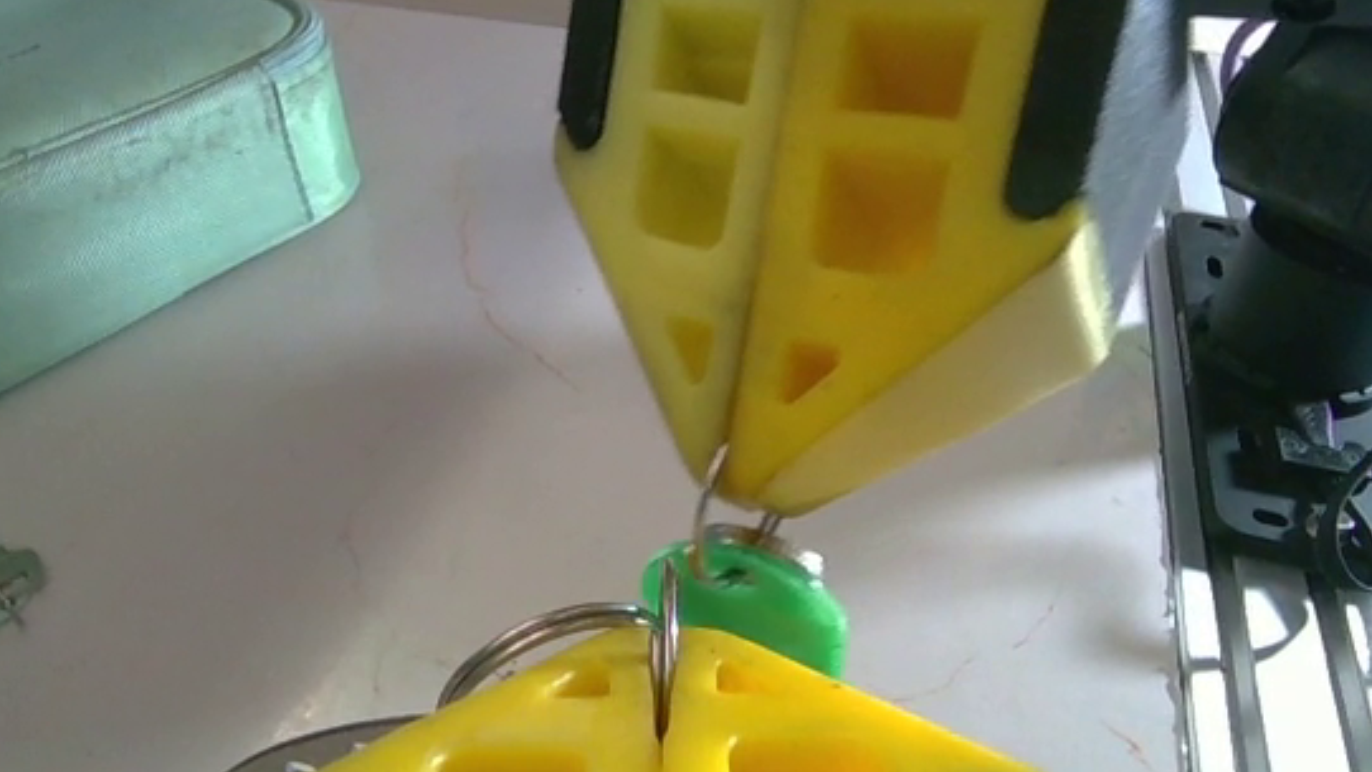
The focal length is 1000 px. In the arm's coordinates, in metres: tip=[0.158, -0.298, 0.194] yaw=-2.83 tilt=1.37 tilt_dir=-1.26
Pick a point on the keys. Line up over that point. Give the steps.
Keys: at (755, 601)
Spot straight below the gripper: below the picture
Error right in the picture ≈ 0.008 m
Error up in the picture ≈ 0.007 m
Picture right, in the arm's axes = (cos(yaw), sin(yaw)) = (cos(-2.83), sin(-2.83)) = (-0.952, -0.307)
Picture up, in the arm's axes = (-sin(yaw), cos(yaw)) = (0.307, -0.952)
Move = error right * picture right + error up * picture up = 0.008 * (-0.952, -0.307) + 0.007 * (0.307, -0.952) = (-0.005, -0.009) m
New position = tip + move = (0.158, -0.298) + (-0.005, -0.009) = (0.153, -0.307) m
Distance to move = sqrt((-0.005)^2 + (-0.009)^2) = 0.010 m
Lined up before moving (within 0.02 m)? 0.010 < 0.02, so yes
